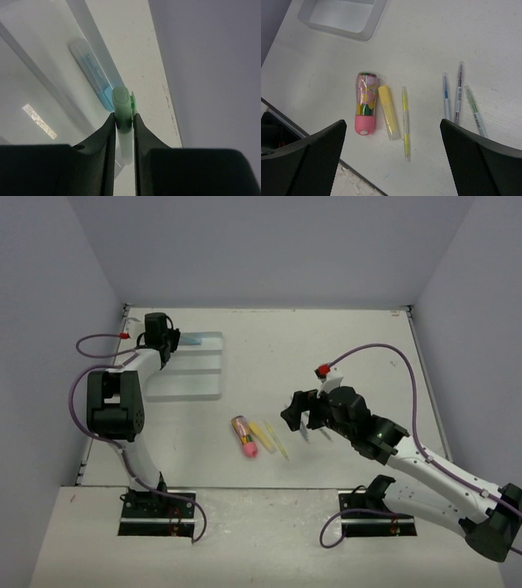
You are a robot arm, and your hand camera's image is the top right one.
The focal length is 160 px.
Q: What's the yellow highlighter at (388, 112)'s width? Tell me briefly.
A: Best guess: 24 mm.
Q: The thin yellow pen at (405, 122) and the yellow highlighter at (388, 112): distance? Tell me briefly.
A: Around 41 mm, point to point.
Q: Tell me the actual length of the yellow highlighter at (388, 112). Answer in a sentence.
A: I'd say 117 mm.
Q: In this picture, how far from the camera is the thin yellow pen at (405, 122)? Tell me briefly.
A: 328 mm, roughly.
